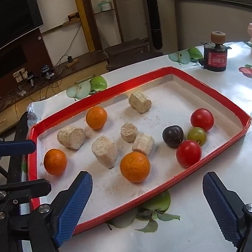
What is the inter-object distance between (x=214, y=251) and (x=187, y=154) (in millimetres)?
110

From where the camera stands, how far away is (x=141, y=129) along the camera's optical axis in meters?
0.25

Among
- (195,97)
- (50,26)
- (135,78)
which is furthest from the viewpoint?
(50,26)

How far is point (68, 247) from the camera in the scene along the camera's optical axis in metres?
0.15

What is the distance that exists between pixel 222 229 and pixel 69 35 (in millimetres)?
2173

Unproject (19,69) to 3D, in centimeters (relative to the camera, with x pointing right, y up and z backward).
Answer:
(-133.8, 68.9, -172.8)

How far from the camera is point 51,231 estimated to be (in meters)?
0.06

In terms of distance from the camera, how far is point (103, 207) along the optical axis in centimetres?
17.9

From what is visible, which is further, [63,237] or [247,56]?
[247,56]

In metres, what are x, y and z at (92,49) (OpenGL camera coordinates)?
(-0.435, 0.939, -1.948)

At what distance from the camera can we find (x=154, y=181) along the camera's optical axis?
7.44 inches

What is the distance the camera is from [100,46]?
1910 mm

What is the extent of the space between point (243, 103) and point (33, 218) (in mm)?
322

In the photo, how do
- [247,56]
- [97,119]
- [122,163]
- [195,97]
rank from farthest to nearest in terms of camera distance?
[247,56]
[195,97]
[97,119]
[122,163]

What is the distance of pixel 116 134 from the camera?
0.26 metres

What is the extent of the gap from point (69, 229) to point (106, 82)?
0.33 metres

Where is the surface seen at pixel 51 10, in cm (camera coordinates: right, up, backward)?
(-90.3, 130.6, -150.1)

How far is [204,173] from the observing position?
0.18 m

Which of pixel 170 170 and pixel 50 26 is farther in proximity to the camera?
pixel 50 26

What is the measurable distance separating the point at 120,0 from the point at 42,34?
1.00m

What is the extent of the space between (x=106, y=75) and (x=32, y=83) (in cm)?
164.1

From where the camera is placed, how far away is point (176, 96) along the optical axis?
0.964 feet

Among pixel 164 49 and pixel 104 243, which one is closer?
pixel 104 243
